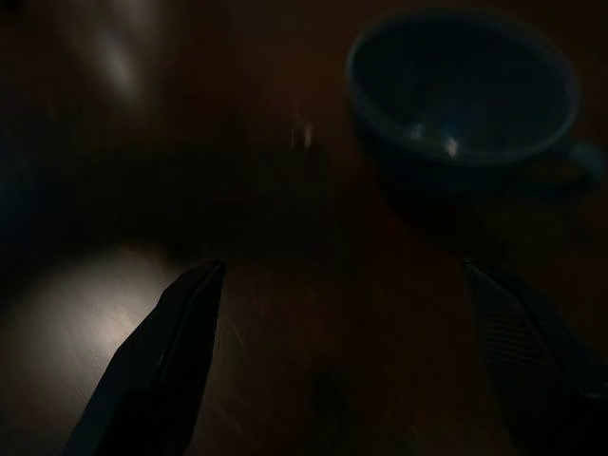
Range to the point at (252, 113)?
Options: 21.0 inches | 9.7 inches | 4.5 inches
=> 9.7 inches
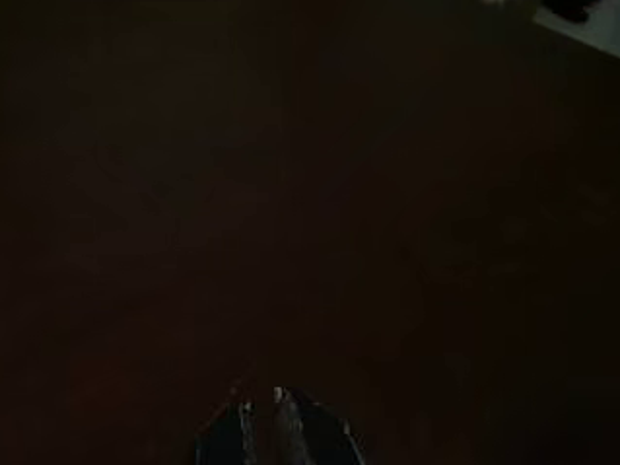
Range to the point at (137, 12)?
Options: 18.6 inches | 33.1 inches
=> 18.6 inches
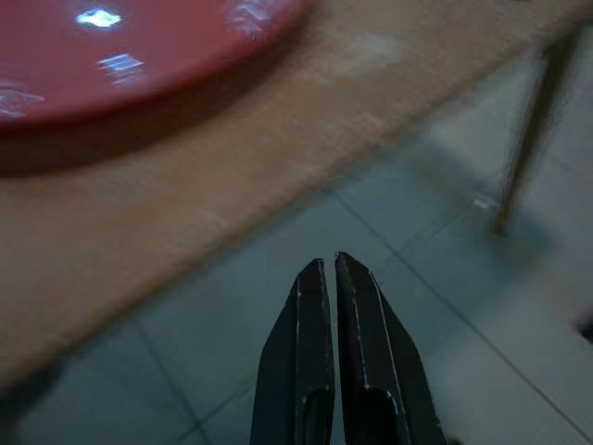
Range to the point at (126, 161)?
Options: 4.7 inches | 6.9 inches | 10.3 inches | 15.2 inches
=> 4.7 inches
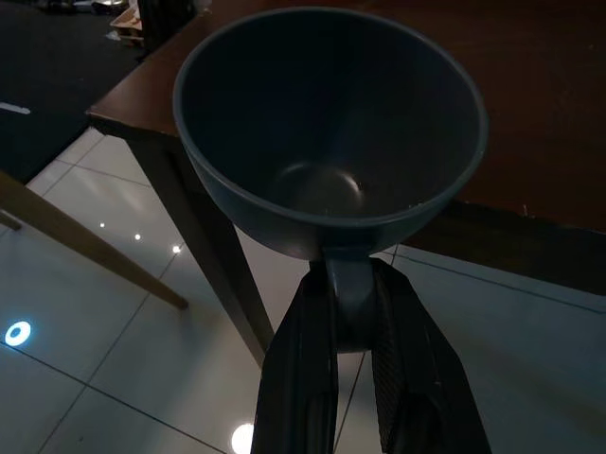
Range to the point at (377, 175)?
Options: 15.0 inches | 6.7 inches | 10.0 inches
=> 6.7 inches
